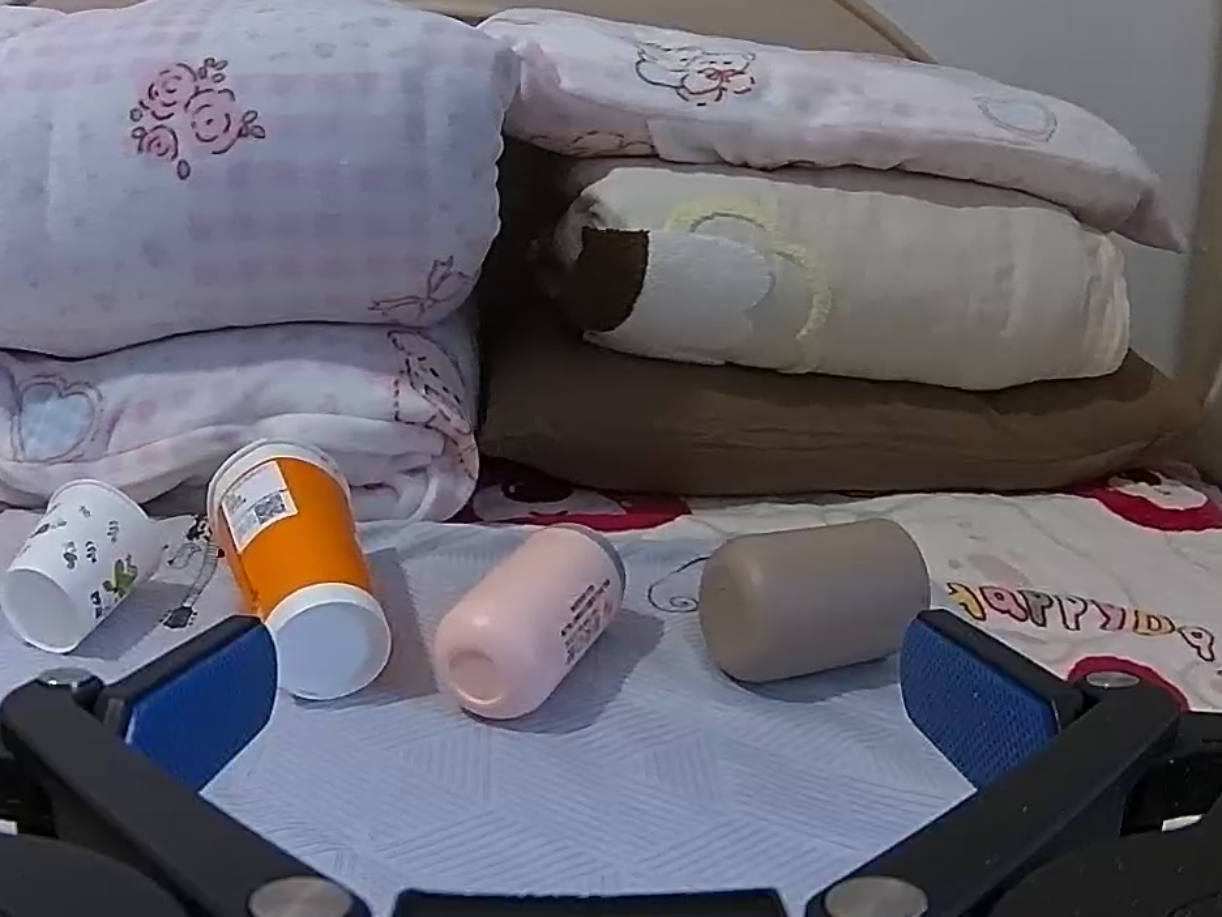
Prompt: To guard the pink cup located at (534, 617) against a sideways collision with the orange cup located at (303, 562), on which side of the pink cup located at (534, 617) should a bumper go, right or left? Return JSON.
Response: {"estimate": "left"}

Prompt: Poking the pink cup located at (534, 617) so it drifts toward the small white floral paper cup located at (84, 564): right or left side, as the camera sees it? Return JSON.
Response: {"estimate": "right"}

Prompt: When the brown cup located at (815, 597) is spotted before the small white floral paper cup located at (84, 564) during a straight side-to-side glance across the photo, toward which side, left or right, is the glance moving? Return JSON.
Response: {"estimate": "left"}

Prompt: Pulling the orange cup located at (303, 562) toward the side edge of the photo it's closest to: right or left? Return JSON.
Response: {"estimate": "left"}

